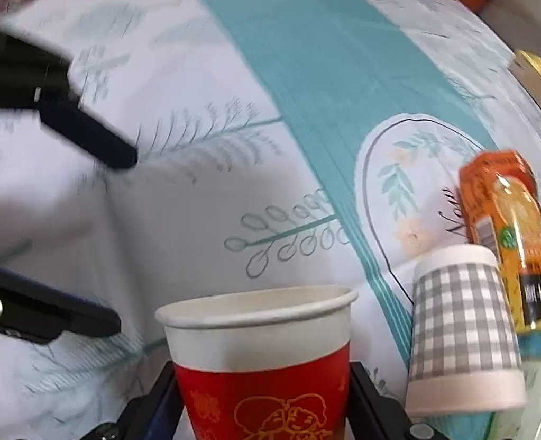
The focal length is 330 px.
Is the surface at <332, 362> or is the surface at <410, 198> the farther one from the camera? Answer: surface at <410, 198>
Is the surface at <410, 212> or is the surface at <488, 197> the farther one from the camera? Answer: surface at <410, 212>
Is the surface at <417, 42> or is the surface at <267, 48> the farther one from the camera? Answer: surface at <417, 42>
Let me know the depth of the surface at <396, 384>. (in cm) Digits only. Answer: 15.7
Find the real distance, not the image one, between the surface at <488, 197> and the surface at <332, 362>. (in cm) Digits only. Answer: 16.9
